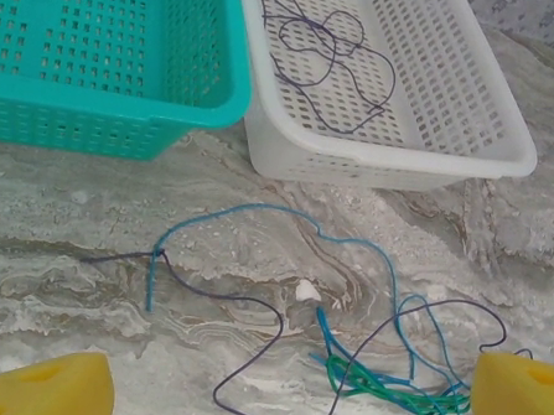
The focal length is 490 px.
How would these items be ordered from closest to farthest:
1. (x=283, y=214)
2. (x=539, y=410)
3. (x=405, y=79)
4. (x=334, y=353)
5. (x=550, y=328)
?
1. (x=539, y=410)
2. (x=334, y=353)
3. (x=283, y=214)
4. (x=550, y=328)
5. (x=405, y=79)

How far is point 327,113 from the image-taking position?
468mm

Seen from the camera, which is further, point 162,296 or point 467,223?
point 467,223

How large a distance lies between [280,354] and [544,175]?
44.4cm

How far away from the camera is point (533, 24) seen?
2.585 ft

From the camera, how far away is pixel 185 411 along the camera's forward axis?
0.984 feet

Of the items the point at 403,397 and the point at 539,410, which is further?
the point at 403,397

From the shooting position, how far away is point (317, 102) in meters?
0.469

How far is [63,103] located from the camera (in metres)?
0.244

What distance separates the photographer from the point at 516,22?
2.551ft

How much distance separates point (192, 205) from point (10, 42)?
0.601 feet

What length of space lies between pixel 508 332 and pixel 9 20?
1.642 feet

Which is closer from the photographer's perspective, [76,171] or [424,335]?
[76,171]

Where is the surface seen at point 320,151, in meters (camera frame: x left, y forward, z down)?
(-0.027, 0.304, -0.035)

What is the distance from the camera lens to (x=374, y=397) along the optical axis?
1.178 ft

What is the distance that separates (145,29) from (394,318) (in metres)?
0.328

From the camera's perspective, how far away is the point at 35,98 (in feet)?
0.785

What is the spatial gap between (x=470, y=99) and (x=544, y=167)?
0.711ft

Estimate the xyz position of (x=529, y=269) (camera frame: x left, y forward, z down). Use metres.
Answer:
(-0.264, 0.502, 0.065)

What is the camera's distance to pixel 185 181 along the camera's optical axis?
14.82 inches

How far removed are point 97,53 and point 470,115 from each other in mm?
340

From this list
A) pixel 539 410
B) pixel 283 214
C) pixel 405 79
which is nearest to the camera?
pixel 539 410

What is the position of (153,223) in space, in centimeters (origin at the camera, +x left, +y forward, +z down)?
(8.8, 34.9, 1.1)
